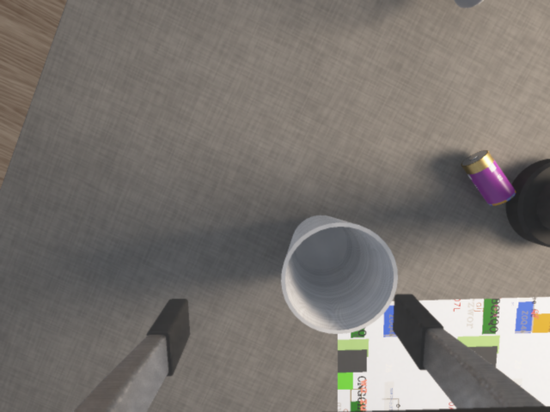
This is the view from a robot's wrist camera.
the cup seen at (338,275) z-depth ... 331 mm
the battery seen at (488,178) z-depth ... 317 mm
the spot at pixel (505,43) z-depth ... 323 mm
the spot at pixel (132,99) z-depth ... 332 mm
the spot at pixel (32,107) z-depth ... 333 mm
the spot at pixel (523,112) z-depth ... 333 mm
